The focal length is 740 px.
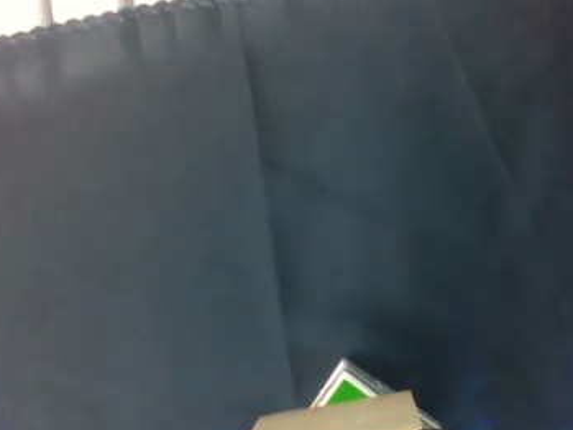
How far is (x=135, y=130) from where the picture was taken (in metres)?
0.359

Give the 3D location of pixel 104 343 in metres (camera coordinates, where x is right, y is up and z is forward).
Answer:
(-0.084, -0.060, 0.353)

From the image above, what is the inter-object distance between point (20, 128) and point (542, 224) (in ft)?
0.818

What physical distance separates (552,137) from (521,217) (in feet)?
0.132

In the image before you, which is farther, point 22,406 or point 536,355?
point 22,406

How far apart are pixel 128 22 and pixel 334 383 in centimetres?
19.7

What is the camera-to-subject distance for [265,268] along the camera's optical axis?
34.8 cm

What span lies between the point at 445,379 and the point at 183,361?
0.122 meters

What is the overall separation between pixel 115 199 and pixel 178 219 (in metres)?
0.031

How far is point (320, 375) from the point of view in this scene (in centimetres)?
34.1

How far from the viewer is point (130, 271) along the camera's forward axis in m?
0.354

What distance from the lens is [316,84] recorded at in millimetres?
352

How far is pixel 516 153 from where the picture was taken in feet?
1.114

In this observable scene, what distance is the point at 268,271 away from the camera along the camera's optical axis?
347 mm

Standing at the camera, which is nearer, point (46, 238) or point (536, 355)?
point (536, 355)

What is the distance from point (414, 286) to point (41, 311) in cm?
17.4

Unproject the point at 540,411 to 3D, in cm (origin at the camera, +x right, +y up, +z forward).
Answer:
(11.6, -9.0, 32.9)

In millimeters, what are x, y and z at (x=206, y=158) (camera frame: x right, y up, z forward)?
(-38, 27, 355)

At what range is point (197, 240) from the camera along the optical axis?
1.155 feet

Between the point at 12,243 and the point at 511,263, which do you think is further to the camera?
the point at 12,243

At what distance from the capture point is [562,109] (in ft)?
1.112
